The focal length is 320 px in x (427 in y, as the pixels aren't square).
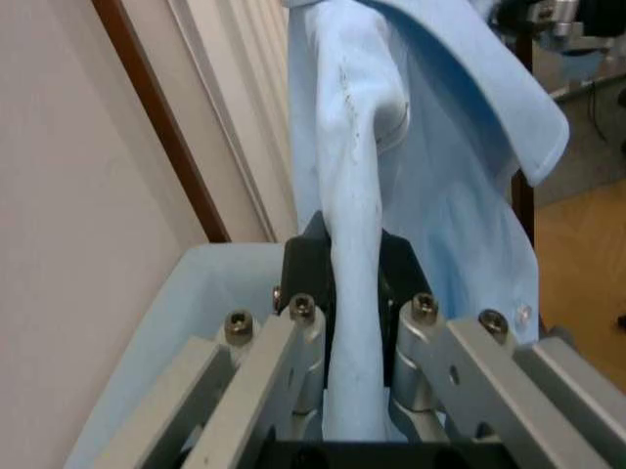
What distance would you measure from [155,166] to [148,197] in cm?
7.2

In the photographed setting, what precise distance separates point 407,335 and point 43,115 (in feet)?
2.080

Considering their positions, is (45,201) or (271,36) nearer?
(45,201)

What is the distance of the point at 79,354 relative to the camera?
473 mm

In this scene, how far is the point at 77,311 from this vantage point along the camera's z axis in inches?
19.05

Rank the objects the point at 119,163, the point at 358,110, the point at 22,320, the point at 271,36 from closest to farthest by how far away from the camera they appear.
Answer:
the point at 358,110, the point at 22,320, the point at 119,163, the point at 271,36

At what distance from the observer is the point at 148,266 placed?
0.643 m

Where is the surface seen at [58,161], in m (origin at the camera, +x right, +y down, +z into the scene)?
(-0.408, -0.093, 0.507)

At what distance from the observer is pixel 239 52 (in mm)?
956

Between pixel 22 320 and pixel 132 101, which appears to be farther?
pixel 132 101

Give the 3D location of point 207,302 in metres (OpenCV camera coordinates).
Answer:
(-0.204, 0.098, 0.632)

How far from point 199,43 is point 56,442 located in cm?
85.5

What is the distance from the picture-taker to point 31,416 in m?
0.397

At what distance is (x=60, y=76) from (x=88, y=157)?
0.366 ft

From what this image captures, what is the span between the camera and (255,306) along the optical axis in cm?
67.9

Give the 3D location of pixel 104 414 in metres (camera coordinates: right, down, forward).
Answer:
(-0.298, 0.193, 0.453)

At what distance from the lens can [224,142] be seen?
1.097 m

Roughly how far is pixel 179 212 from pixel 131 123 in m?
0.181

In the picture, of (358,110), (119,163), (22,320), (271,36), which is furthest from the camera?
(271,36)

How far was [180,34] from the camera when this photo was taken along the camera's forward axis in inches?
37.77

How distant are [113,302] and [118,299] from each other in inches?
0.41

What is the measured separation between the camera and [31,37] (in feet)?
1.682
